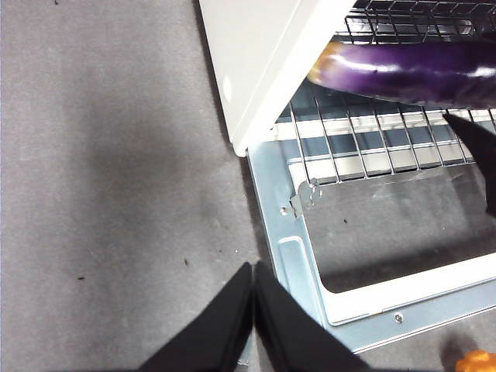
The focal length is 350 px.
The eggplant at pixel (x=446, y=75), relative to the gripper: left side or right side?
right

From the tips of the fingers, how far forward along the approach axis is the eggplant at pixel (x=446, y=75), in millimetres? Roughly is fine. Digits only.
171

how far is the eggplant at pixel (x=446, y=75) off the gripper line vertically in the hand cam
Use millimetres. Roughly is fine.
up 56

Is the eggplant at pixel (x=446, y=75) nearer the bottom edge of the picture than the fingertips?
no

